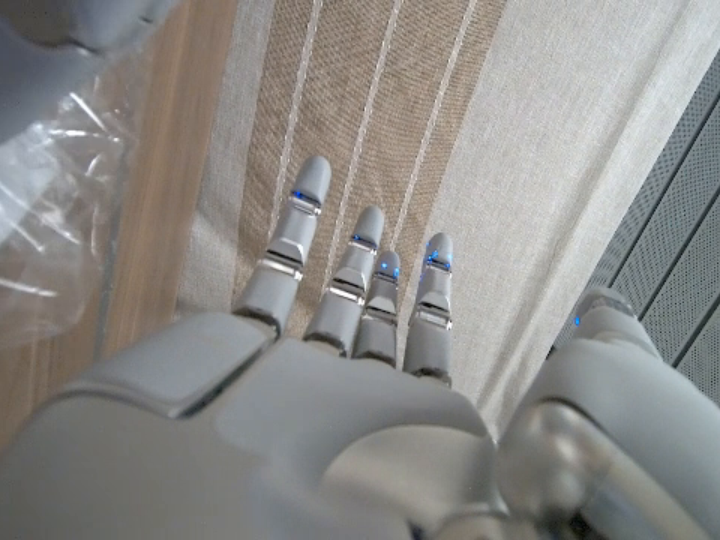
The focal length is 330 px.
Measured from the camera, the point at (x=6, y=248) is 0.205m away.
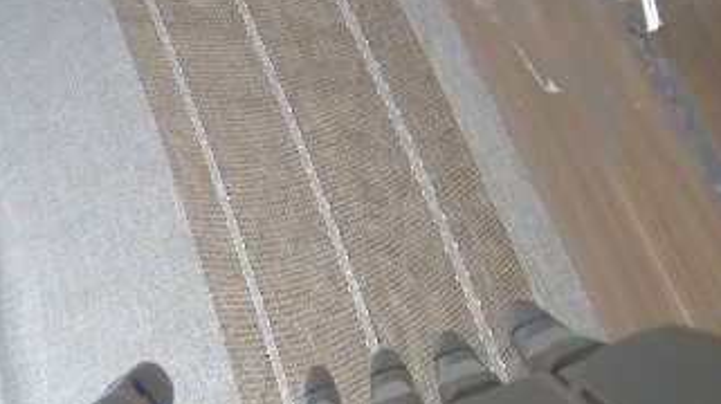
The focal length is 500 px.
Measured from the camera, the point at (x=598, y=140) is 0.366m away.
